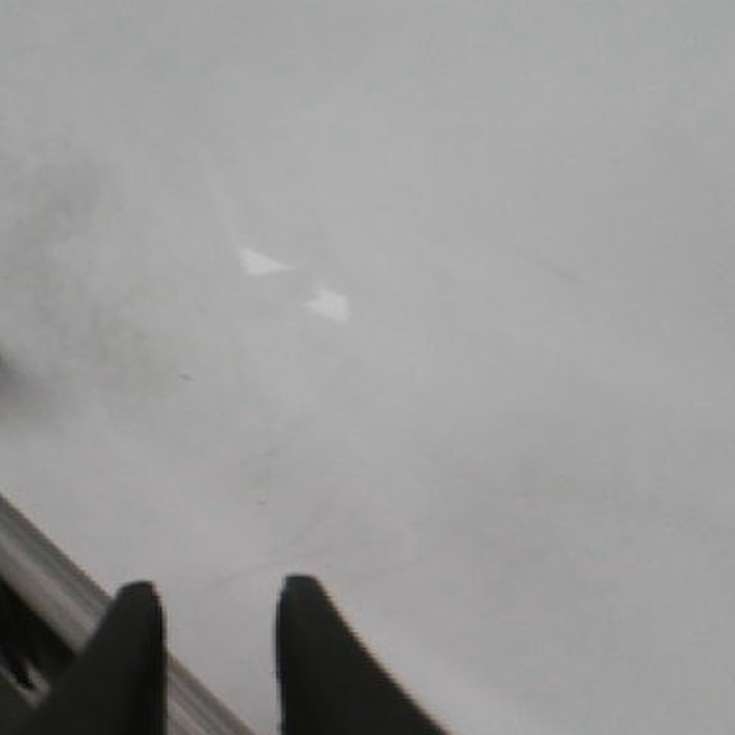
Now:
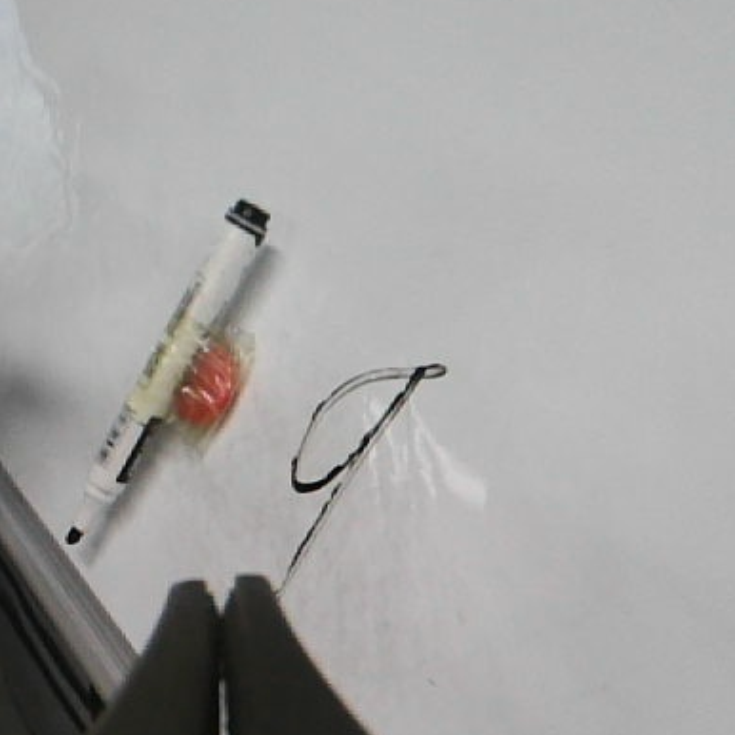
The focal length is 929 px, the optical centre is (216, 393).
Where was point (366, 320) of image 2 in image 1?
[93, 39]
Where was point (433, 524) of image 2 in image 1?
[171, 230]
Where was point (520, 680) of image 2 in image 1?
[254, 354]
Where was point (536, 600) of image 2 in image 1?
[262, 279]
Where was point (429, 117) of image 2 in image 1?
out of view
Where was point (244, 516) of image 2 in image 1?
[5, 263]
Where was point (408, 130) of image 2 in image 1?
out of view
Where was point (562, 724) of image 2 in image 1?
[290, 383]
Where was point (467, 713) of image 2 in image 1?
[213, 394]
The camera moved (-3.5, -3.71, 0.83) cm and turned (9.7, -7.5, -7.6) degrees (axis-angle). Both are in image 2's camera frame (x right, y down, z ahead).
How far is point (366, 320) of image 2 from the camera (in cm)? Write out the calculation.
Same point in image 1: (93, 39)
Lens distortion: small
Corrected for the turn = (93, 39) rotated by (-9.7, 7.5, 7.6) degrees = (253, 207)
Parallax in x = 253 - 366 = -113 px
Pixels from centre = 253 - 216 = 37 px
Depth = (focal length * move right - pixels from centre * move ahead) / parallax = (929 * (-3.5) - 37 * 0.83) / (-113) = (-3251.5 - 30.71) / (-113) = -3282.21 / (-113) = 29.0 cm
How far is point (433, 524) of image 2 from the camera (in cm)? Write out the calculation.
Same point in image 1: (171, 230)
Lens distortion: small
Corrected for the turn = (171, 230) rotated by (-9.7, 7.5, 7.6) degrees = (304, 392)
Parallax in y = 392 - 524 = -132 px
Pixels from centre = 392 - 393 = -1 px
Depth = (focal length * move down - pixels from centre * move ahead) / parallax = (929 * (-3.71) - (-1) * 0.83) / (-132) = (-3446.59 - (-0.83)) / (-132) = -3445.76 / (-132) = 26.1 cm
